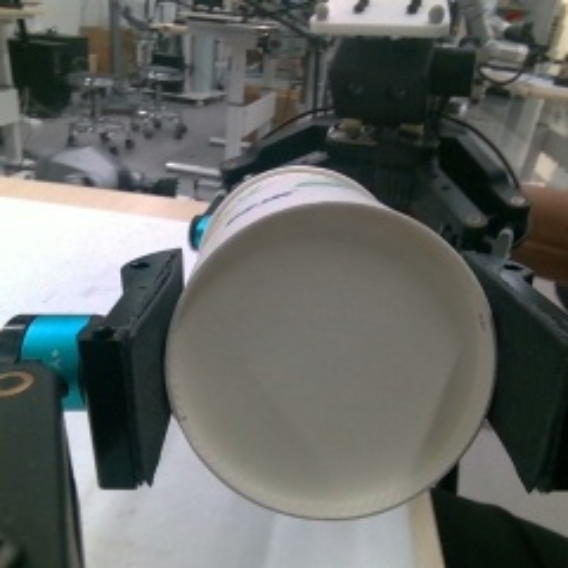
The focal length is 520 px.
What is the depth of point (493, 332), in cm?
8.5
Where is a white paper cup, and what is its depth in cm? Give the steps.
Location: (332, 339)
Opposite edges: (182, 294), (485, 411)
Apparent span = √((485 - 182)² + (411 - 294)²) = 325 px
Physical span ≈ 5.4 cm
Depth = focal length · physical span / apparent span = 520 · 5.4 / 325 = 8.6 cm
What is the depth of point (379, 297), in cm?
8.4
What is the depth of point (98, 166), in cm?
193.5
